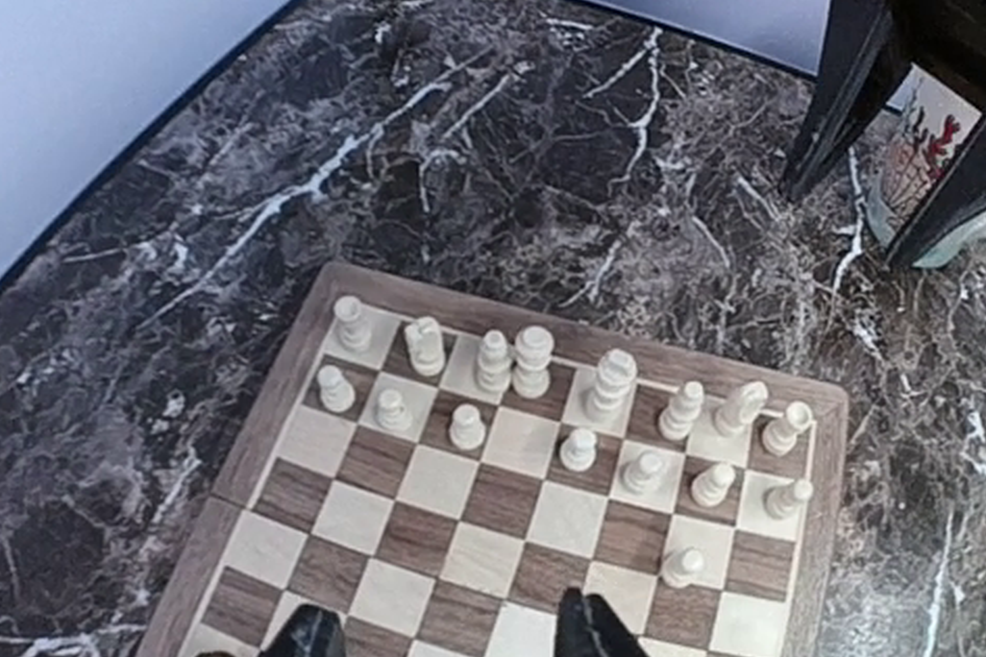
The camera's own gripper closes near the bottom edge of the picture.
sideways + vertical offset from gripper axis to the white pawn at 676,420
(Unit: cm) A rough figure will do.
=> 11 centimeters right, 11 centimeters down
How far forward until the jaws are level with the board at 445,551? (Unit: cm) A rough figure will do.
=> 15 centimeters
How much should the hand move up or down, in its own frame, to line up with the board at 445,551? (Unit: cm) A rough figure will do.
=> 15 centimeters down
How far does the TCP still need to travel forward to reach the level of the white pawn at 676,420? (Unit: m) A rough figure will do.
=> 0.19 meters
